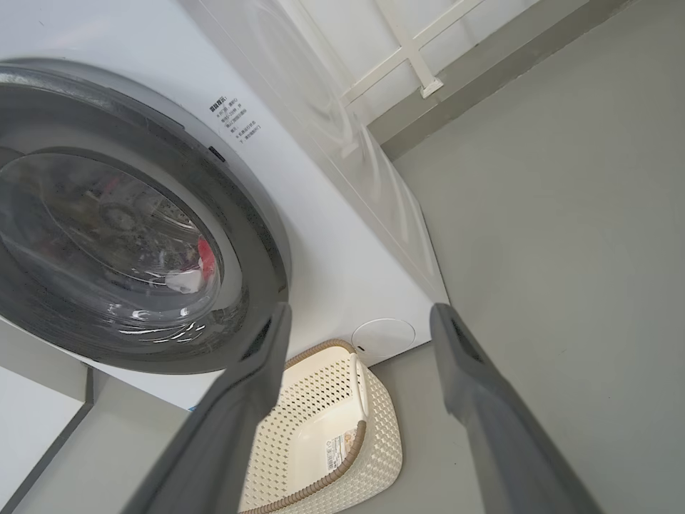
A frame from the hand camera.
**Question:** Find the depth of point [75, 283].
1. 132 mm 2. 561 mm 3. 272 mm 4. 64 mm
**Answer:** 2

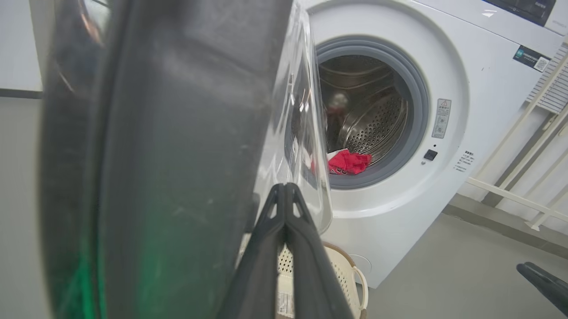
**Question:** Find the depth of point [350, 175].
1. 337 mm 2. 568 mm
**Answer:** 2

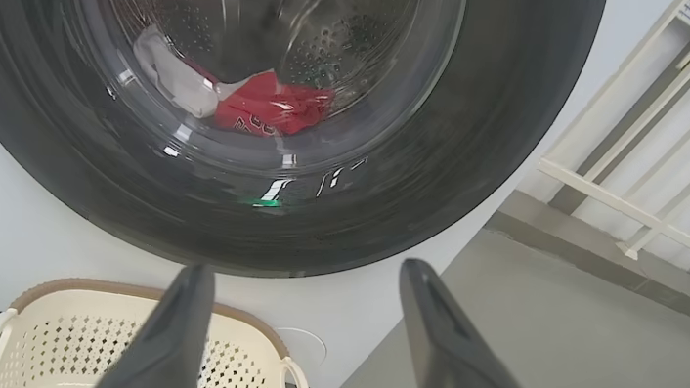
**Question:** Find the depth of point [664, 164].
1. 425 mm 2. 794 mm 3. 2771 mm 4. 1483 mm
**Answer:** 4

